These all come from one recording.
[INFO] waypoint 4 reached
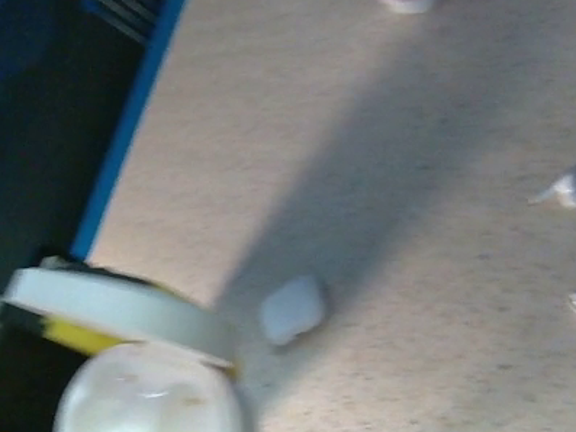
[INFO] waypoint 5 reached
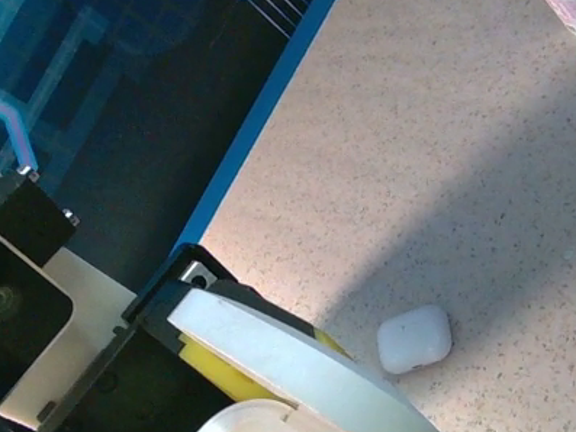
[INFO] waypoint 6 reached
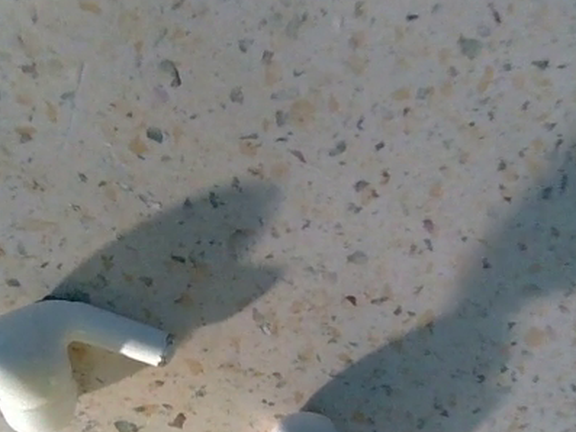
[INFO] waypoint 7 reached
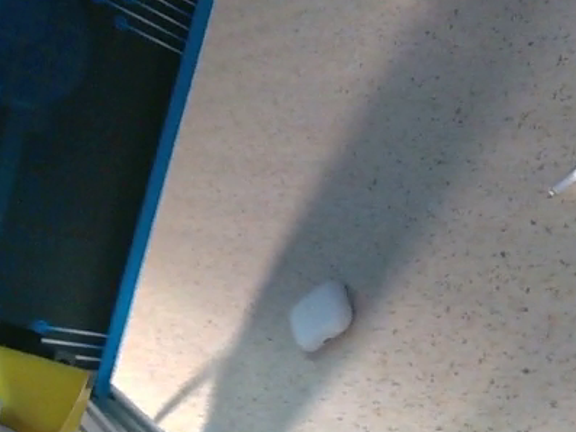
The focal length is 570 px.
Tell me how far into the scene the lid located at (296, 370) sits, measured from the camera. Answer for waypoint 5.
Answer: 8.7 cm
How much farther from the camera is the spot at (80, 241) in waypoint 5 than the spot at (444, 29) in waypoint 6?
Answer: 63.1 cm
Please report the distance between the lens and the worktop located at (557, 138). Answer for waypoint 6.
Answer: 11.0 cm
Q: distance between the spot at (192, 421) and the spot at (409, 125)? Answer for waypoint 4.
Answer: 37.1 cm
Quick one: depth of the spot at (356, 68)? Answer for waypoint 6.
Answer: 10.3 cm
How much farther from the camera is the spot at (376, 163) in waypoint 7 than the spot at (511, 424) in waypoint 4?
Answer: 14.6 cm
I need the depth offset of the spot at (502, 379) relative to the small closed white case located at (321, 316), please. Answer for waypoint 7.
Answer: -11.0 cm
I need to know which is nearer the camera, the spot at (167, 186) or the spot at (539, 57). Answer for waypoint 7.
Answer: the spot at (539, 57)
